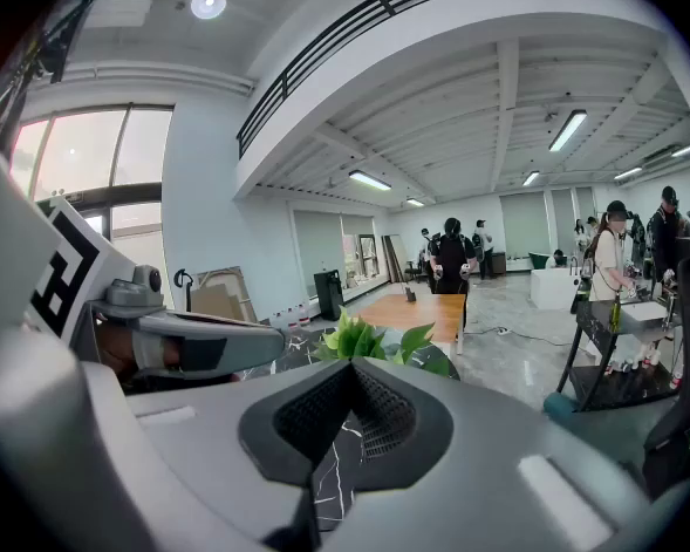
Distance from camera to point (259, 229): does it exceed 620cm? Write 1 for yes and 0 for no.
0
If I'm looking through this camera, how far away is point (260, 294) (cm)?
~303.5cm
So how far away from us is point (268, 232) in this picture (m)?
~3.167m
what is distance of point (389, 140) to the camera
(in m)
~2.090m
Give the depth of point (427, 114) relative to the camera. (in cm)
~150.4cm
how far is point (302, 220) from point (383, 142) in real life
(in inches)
~91.5in
